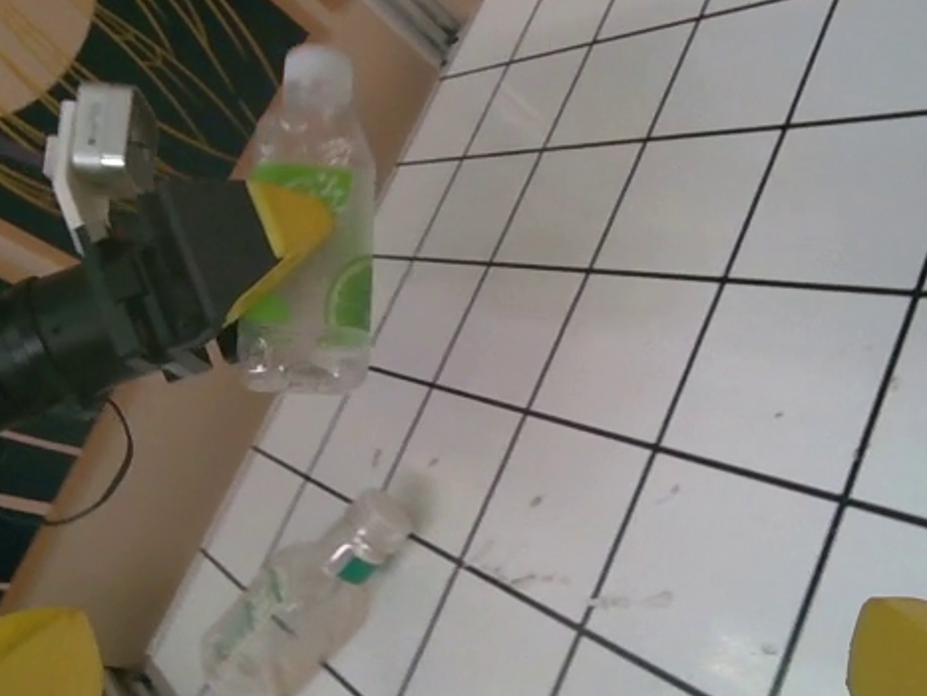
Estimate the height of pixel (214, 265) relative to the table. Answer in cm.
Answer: 23.2
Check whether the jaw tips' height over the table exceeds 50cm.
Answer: No.
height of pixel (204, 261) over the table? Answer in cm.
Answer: 23.6
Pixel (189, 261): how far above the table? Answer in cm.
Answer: 24.0
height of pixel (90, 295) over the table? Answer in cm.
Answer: 25.6
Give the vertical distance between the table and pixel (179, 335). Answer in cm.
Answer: 22.8
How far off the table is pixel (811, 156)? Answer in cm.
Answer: 0.0
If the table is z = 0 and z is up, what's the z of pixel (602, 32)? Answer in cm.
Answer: 0.0
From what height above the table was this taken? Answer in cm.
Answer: 33.6
